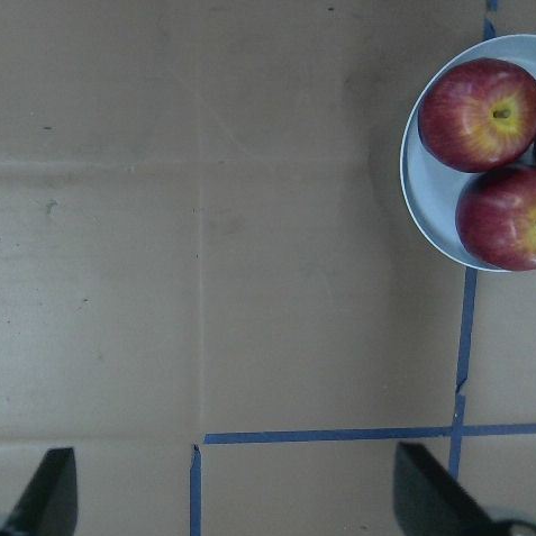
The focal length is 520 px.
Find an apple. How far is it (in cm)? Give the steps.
Location: (481, 111)
Edge pixels: (434, 83), (529, 146)
Apparent size = sqrt((529 - 434)^2 + (146 - 83)^2) = 114 px
Physical size: about 7.8 cm
Distance = focal length * physical size / apparent size = 520 * 7.8 / 114 = 35.6 cm
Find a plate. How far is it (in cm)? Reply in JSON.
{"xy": [432, 184], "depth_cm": 42.4}
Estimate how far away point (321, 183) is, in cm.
42.7
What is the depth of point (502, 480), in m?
0.483
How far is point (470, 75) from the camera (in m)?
0.354
